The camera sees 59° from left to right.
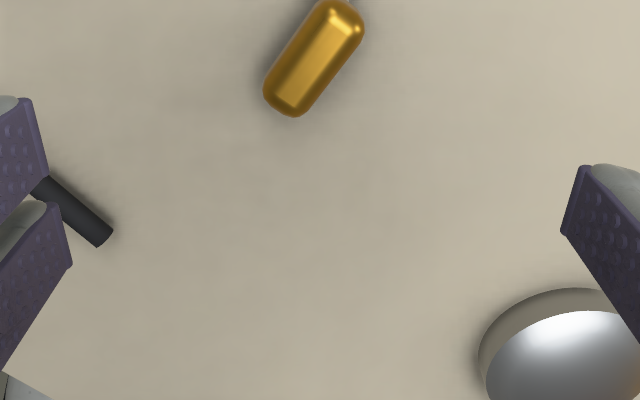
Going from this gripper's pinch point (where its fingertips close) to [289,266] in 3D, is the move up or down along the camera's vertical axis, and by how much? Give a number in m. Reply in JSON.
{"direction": "down", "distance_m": 0.036}

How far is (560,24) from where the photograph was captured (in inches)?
8.96

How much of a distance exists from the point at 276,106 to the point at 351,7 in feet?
0.155

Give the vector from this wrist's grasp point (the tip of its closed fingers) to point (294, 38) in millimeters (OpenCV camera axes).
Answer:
(-8, -60, 83)

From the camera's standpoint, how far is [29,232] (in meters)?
0.123

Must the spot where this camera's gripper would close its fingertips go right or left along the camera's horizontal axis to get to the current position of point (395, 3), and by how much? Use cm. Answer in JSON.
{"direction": "right", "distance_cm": 3.1}

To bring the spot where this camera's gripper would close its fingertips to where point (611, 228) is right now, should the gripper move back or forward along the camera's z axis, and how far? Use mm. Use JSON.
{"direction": "back", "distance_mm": 18}

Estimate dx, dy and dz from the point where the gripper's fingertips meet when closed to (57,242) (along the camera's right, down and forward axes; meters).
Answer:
(-0.061, 0.012, 0.002)

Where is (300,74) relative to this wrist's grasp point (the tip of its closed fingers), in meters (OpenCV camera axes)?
(-0.006, -0.046, 0.083)

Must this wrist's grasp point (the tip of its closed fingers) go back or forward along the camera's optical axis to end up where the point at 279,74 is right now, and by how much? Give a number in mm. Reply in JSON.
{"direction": "forward", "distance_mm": 85}

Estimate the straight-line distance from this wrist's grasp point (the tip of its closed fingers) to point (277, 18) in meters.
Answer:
0.118

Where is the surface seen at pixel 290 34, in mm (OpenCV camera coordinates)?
(-12, -67, 230)

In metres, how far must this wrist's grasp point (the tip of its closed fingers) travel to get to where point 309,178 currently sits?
0.132

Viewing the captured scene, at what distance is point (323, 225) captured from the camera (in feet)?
0.912

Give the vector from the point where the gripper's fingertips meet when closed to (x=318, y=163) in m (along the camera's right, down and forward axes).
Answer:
(0.001, -0.015, 0.127)

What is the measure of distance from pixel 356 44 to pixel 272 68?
3.4 centimetres

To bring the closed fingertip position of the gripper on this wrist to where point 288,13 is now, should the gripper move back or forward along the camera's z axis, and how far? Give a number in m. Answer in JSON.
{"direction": "forward", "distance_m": 0.093}

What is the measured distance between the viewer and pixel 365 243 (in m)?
0.284

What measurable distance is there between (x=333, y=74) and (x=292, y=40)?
0.020 metres

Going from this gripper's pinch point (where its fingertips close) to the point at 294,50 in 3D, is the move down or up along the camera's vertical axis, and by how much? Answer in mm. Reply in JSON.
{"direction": "up", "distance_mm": 55}
